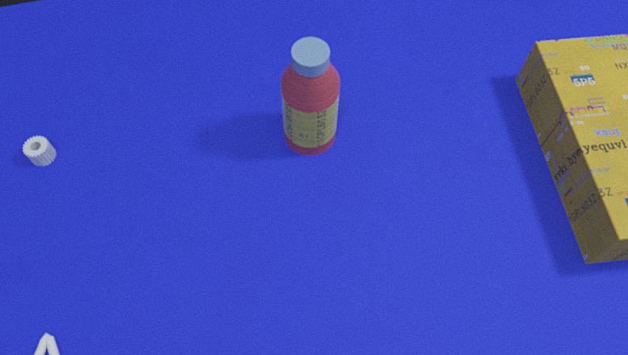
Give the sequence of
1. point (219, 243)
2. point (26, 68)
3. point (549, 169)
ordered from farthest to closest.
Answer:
point (26, 68) > point (549, 169) > point (219, 243)

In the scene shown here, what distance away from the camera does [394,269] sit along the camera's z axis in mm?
446

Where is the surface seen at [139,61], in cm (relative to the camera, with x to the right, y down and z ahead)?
(-18.3, -12.2, 55.1)

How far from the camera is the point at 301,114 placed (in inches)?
17.33

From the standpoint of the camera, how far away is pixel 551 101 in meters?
0.478

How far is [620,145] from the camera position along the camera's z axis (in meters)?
0.440

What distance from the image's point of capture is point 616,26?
583 millimetres

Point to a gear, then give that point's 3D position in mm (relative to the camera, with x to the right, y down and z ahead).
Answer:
(39, 150), at (-249, -24, 477)

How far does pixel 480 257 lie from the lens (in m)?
0.452

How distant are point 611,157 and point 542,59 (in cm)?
11.3

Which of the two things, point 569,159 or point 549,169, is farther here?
point 549,169

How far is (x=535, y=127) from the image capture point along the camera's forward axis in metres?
0.513

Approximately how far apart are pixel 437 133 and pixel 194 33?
282mm

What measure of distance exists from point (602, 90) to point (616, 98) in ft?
0.043

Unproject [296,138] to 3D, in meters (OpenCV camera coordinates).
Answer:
(-0.016, -0.036, 0.477)

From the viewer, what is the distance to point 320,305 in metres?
0.430

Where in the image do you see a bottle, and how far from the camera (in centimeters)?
(310, 98), 42.4 centimeters

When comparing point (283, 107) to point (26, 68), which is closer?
point (283, 107)

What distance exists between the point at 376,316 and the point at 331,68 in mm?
204
